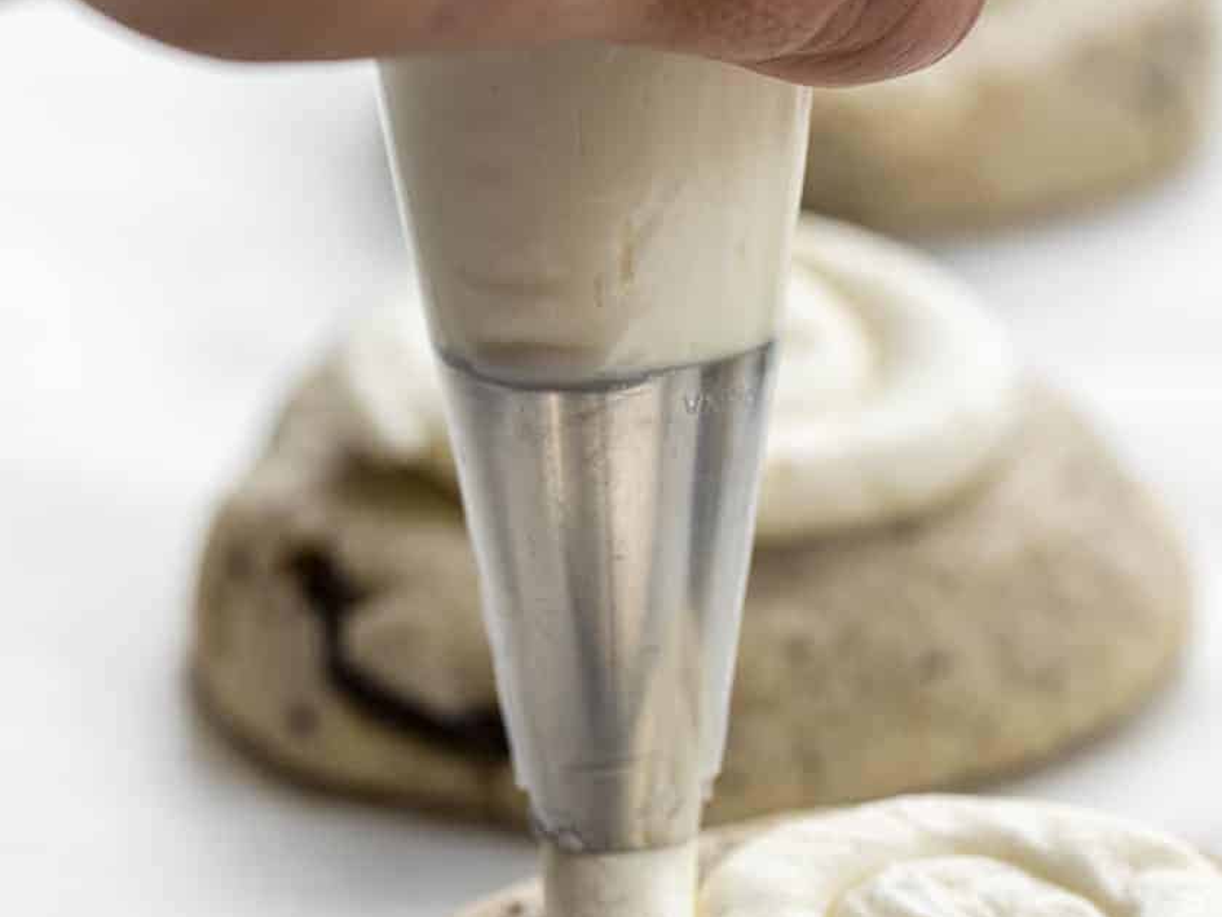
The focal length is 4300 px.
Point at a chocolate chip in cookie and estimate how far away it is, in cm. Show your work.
Pixel: (373, 687)
Edge pixels: (290, 569), (499, 759)
Size in the image = √((499 − 290)² + (759 − 569)²) = 282 px
Actual size ≈ 2.8 cm
Distance = focal length × actual size ÷ size in the image = 4300 × 2.8 ÷ 282 = 42.7 cm
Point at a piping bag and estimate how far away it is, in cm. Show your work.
Pixel: (604, 392)
Edge pixels: (584, 42), (626, 846)
Size in the image = √((626 − 584)² + (846 − 42)²) = 805 px
Actual size ≈ 5.4 cm
Distance = focal length × actual size ÷ size in the image = 4300 × 5.4 ÷ 805 = 28.8 cm
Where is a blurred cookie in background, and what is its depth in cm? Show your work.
Pixel: (850, 588)
Edge pixels: (201, 601), (1171, 532)
Size in the image = √((1171 − 201)² + (601 − 532)²) = 972 px
Actual size ≈ 9.7 cm
Distance = focal length × actual size ÷ size in the image = 4300 × 9.7 ÷ 972 = 42.9 cm
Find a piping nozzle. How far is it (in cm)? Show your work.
Pixel: (613, 584)
Edge pixels: (613, 850), (617, 379)
Size in the image = √((617 − 613)² + (850 − 379)²) = 471 px
Actual size ≈ 3.3 cm
Distance = focal length × actual size ÷ size in the image = 4300 × 3.3 ÷ 471 = 30.1 cm
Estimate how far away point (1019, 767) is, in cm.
43.1
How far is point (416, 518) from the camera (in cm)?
42.7
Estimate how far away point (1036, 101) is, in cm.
55.9
